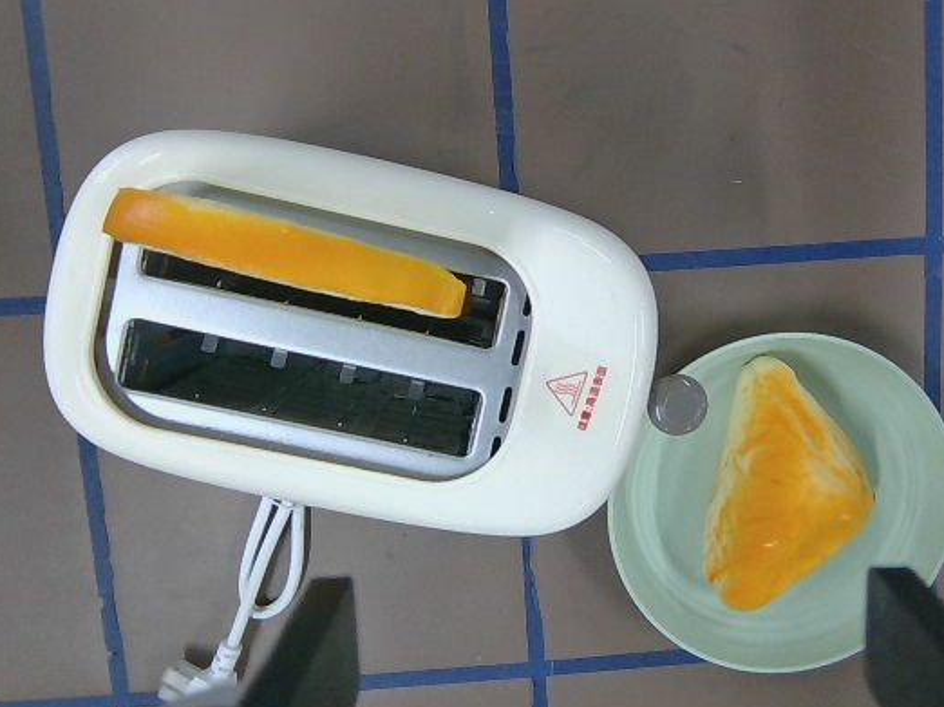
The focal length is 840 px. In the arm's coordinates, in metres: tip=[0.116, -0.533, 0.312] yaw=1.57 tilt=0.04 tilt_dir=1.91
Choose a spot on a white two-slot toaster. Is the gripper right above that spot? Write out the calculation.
White two-slot toaster: pixel (557, 304)
Spot straight below the gripper: (561, 412)
Gap right in the picture ≈ -0.001 m
Gap up in the picture ≈ 0.040 m
Picture right, in the arm's axes = (cos(yaw), sin(yaw)) = (cos(1.57), sin(1.57)) = (0.001, 1.000)
Picture up, in the arm's axes = (-sin(yaw), cos(yaw)) = (-1.000, 0.001)
Move = gap right · picture right + gap up · picture up = -0.001 · (0.001, 1.000) + 0.040 · (-1.000, 0.001) = (-0.040, -0.001) m
Target = tip + move = (0.116, -0.533) + (-0.040, -0.001) = (0.076, -0.534) m
Length of the move = √((-0.040)² + (-0.001)²) = 0.040 m
Lined up (within 0.02 m)? 0.040 ≥ 0.02, so no
